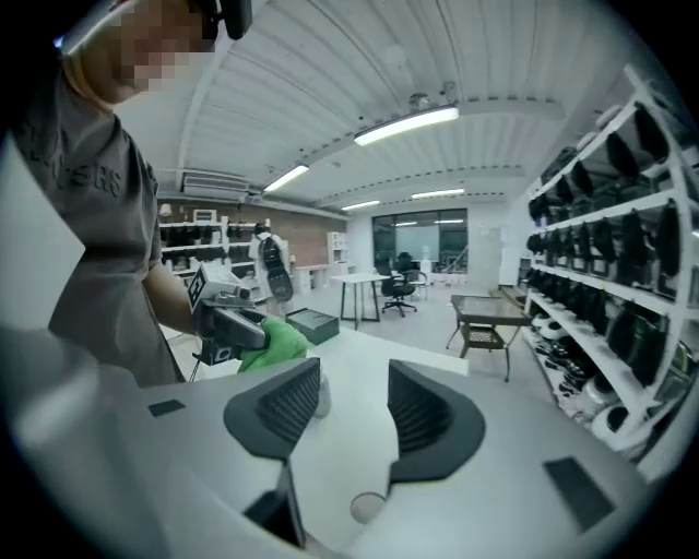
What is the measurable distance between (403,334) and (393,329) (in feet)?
0.69

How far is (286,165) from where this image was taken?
2.75 m

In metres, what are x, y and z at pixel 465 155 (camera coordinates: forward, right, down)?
(2.260, 2.067, -2.306)

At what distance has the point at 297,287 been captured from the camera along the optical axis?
15.226ft

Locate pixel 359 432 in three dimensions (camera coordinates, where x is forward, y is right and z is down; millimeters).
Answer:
(285, 13, 336)

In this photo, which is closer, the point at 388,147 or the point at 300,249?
the point at 388,147

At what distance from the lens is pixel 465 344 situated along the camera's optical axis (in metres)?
1.22

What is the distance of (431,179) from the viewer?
127.41 inches

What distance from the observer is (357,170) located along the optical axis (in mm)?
3244

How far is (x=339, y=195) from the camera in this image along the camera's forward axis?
4.71 metres

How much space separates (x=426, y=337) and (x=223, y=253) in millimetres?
3989

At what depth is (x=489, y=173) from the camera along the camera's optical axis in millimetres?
2488

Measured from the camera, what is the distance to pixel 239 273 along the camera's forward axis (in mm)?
3143

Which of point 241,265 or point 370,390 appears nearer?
point 370,390

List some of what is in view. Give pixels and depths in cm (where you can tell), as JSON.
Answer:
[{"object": "container", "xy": [324, 401], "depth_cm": 32.7}, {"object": "lid", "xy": [367, 504]}, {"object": "cloth", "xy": [275, 342], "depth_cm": 19.0}]

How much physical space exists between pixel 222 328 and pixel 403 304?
3188 mm

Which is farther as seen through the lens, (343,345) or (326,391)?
(343,345)

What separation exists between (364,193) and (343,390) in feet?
15.54
